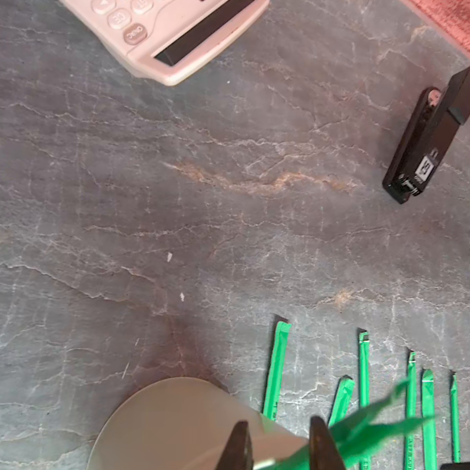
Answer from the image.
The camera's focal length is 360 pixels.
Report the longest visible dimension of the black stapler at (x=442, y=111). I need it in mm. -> About 151 mm
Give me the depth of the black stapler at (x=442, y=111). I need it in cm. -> About 35.9 cm
